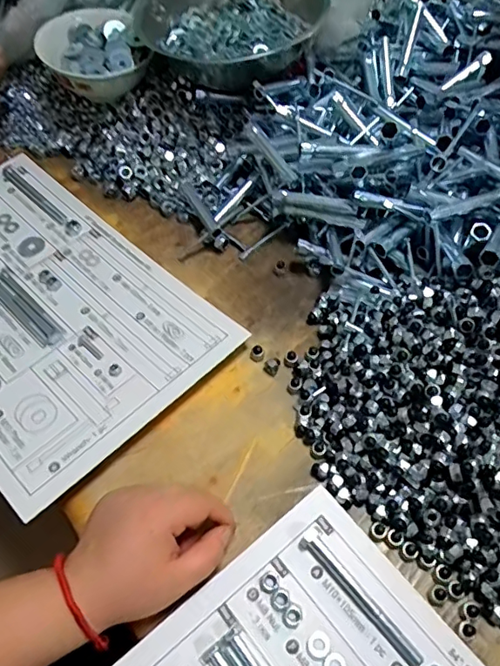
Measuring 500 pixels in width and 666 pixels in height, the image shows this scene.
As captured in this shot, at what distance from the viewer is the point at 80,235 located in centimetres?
59.2

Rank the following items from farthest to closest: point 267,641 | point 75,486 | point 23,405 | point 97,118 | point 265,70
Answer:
point 97,118
point 265,70
point 23,405
point 75,486
point 267,641

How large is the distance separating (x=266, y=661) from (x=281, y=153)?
46.3cm

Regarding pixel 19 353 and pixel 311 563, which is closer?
pixel 311 563

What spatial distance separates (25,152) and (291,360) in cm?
44.3

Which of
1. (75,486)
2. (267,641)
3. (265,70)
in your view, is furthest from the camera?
(265,70)

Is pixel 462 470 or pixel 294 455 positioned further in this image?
pixel 294 455

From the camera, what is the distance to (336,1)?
0.60 m

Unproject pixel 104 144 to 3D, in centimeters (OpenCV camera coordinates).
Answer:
(-17.6, -22.9, 64.9)

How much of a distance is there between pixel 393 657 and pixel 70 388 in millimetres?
331

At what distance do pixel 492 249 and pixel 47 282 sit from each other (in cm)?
42.4

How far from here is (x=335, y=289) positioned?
532 millimetres

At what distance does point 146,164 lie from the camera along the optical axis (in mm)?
632

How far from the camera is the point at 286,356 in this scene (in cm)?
49.7

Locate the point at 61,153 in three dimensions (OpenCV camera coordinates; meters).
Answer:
(-0.234, -0.223, 0.662)

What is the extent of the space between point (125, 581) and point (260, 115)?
19.60 inches

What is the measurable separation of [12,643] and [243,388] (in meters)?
0.26

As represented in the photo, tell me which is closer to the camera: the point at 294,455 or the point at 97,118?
the point at 294,455

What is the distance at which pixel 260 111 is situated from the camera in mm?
595

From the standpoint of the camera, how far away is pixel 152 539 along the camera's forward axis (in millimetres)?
357

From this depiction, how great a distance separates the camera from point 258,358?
0.50 metres

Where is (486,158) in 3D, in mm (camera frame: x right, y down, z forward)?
(235, -174, 528)

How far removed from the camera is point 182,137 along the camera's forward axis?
0.62 meters
